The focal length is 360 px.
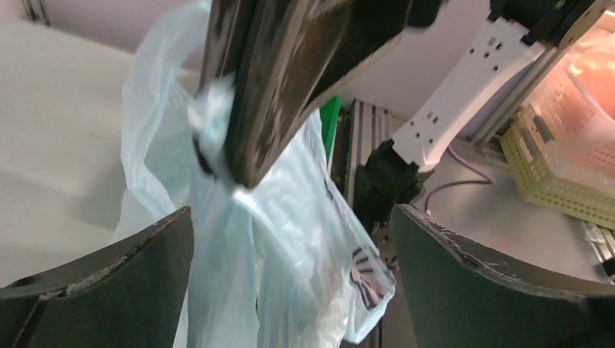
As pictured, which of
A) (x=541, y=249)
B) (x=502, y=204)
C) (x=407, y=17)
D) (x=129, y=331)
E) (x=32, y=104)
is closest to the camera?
(x=129, y=331)

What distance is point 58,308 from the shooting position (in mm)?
63

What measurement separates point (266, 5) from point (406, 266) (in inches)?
4.17

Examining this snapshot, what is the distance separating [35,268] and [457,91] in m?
0.547

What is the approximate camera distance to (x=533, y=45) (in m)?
0.375

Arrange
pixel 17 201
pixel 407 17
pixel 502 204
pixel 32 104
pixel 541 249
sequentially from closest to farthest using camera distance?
pixel 407 17
pixel 17 201
pixel 32 104
pixel 541 249
pixel 502 204

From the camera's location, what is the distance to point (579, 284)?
0.069m

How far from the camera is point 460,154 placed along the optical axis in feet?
2.597

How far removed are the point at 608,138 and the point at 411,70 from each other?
354 mm

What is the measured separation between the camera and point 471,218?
2.188 feet

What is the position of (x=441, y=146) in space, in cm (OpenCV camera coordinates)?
(17.3, -3.6, 46.3)

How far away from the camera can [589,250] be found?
0.696 metres

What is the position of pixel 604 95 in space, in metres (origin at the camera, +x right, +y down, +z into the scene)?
(0.502, -0.133, 0.606)

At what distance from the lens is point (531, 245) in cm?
66.2

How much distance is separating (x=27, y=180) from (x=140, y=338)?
51.4 centimetres

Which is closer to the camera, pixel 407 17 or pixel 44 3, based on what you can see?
pixel 407 17

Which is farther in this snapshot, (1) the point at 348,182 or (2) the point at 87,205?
(1) the point at 348,182

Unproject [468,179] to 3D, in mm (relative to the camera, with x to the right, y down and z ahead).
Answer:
(333, 11, 740)

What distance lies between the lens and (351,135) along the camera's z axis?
2.434 feet

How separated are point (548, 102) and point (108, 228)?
0.812 m

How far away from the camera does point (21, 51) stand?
636mm

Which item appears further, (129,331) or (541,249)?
(541,249)

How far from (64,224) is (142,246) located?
1.468 ft
